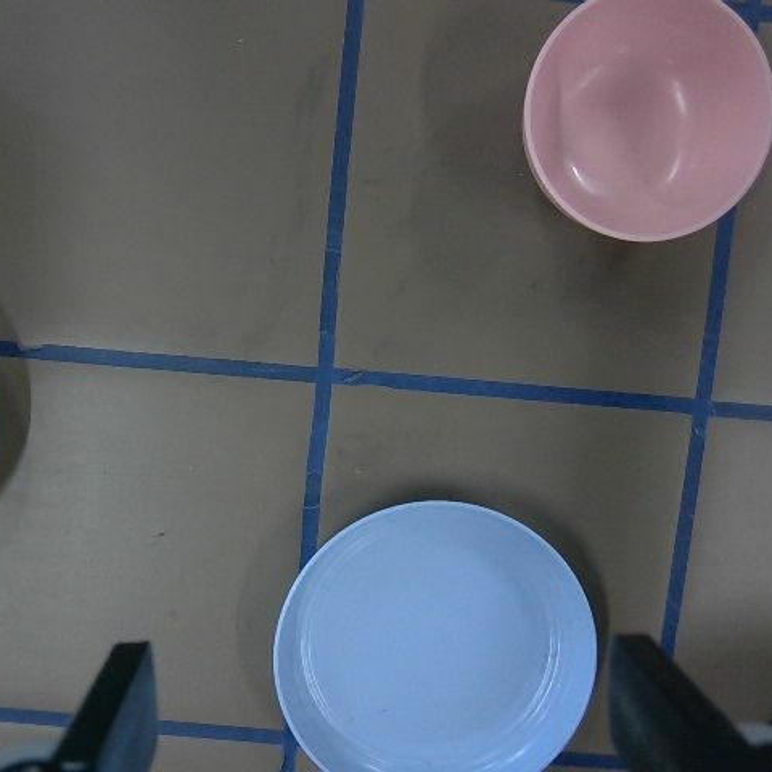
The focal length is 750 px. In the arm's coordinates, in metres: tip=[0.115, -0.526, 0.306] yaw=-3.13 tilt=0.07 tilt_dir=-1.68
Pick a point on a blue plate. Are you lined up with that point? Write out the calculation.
Blue plate: pixel (436, 639)
Going straight down, the gripper lands at: (338, 459)
Gap right in the picture ≈ 0.062 m
Gap up in the picture ≈ -0.118 m
Picture right, in the arm's axes = (cos(yaw), sin(yaw)) = (cos(-3.13), sin(-3.13)) = (-1.000, -0.012)
Picture up, in the arm's axes = (-sin(yaw), cos(yaw)) = (0.012, -1.000)
Move = gap right × picture right + gap up × picture up = 0.062 × (-1.000, -0.012) + (-0.118) × (0.012, -1.000) = (-0.063, 0.117) m
New position = tip + move = (0.115, -0.526) + (-0.063, 0.117) = (0.052, -0.409) m
Distance to move = √((-0.063)² + 0.117²) = 0.133 m
Lined up (within 0.02 m)? 0.133 ≥ 0.02, so no
